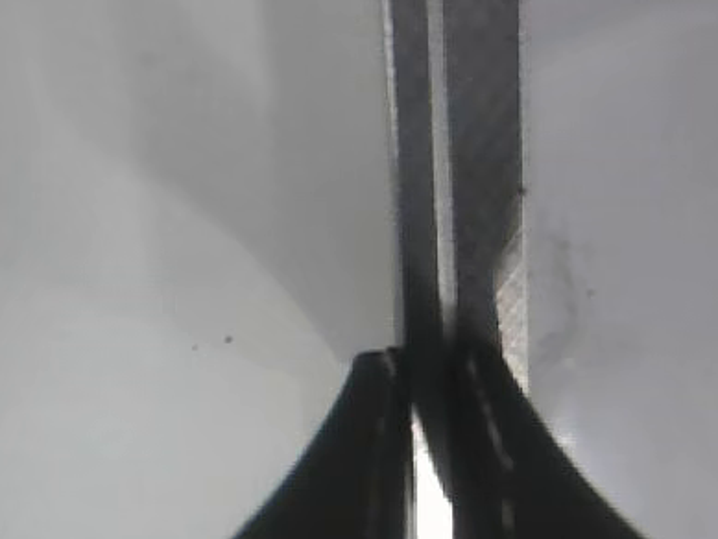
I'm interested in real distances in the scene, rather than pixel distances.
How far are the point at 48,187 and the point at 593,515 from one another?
12.0 centimetres

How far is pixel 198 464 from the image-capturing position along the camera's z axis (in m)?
0.189

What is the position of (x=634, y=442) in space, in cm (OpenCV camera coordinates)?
(5.3, 3.3, 17.5)

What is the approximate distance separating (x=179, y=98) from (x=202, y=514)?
8.8 cm

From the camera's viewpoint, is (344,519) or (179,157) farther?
(179,157)

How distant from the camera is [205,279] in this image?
0.172m

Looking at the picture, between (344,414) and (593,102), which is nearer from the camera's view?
(344,414)

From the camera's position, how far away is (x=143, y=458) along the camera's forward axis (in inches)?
7.43

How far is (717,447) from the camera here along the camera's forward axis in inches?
6.89

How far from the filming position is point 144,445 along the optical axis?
0.187m

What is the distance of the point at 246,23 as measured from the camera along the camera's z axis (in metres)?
0.152

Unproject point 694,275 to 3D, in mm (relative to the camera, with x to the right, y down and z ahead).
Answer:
(61, 1, 164)

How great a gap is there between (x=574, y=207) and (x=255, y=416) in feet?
0.245

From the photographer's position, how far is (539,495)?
3.32 inches

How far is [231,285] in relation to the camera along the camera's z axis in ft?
0.566

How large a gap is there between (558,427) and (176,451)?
75mm

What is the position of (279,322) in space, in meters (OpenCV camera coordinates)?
(-0.015, 0.010, 0.175)

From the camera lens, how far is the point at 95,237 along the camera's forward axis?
0.170m

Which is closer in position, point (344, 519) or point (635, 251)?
point (344, 519)

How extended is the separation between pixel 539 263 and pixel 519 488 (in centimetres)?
8.3
